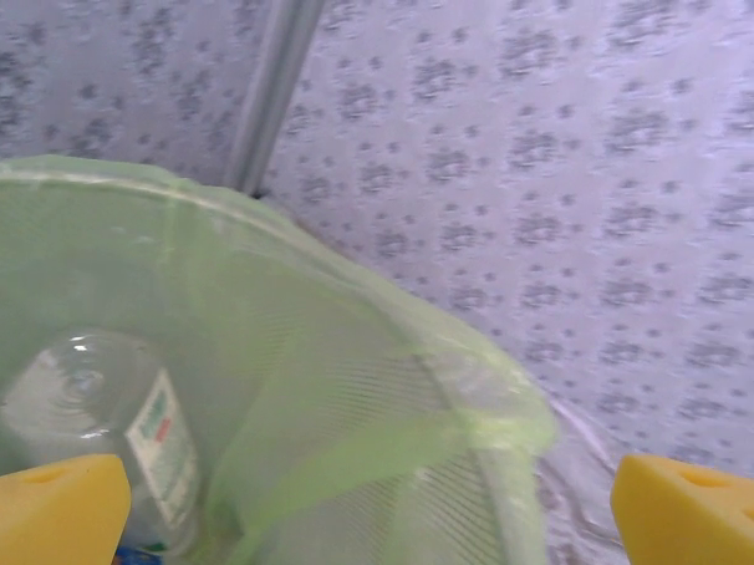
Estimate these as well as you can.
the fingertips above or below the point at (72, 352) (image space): below
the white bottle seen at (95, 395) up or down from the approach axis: down
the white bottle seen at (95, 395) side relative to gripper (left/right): left
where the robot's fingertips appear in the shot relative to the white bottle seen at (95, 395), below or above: below
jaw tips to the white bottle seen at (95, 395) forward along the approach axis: 10 cm
